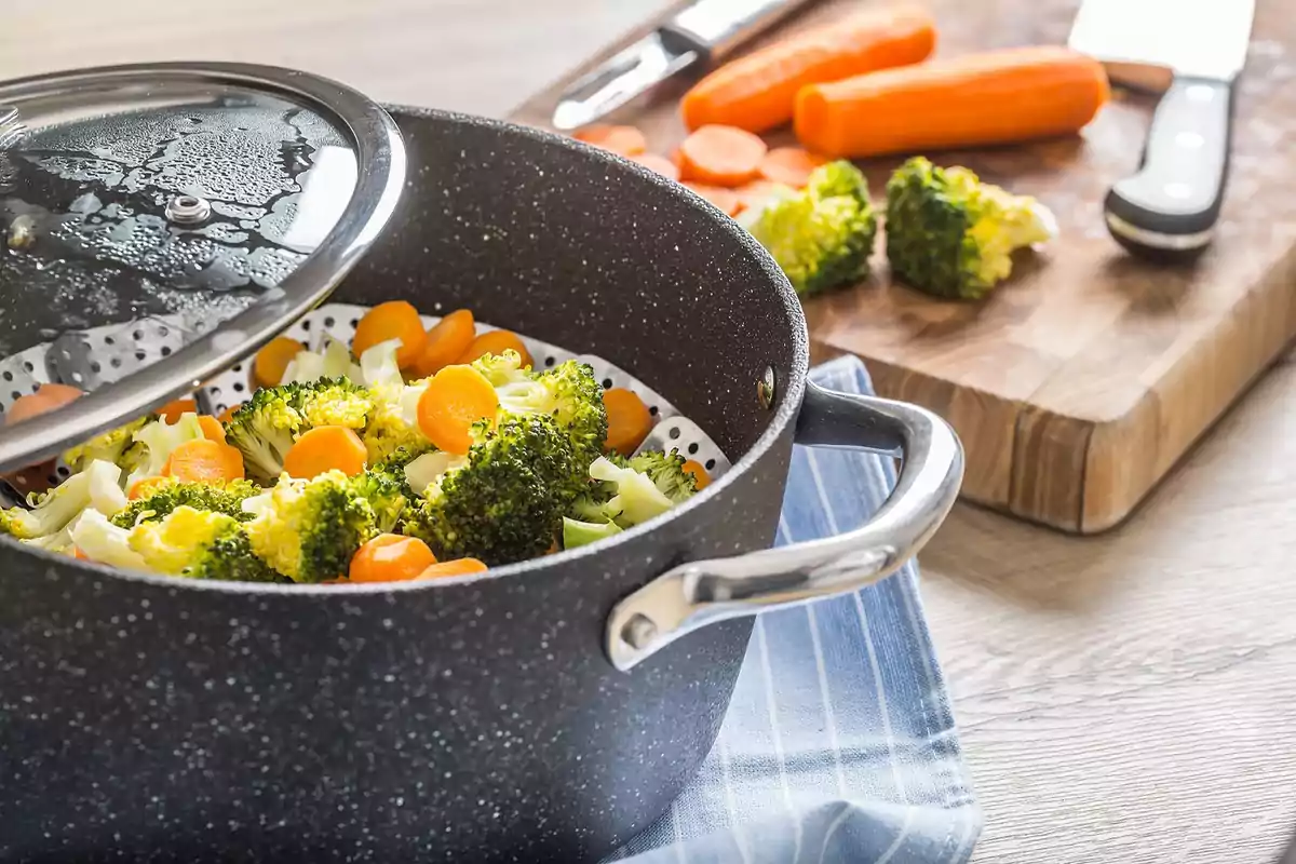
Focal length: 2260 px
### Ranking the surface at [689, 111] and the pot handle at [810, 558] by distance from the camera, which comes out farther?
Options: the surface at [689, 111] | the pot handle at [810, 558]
the surface at [689, 111]

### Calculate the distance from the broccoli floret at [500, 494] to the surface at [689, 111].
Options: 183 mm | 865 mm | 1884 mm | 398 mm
398 mm

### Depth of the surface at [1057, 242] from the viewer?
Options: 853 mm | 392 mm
853 mm

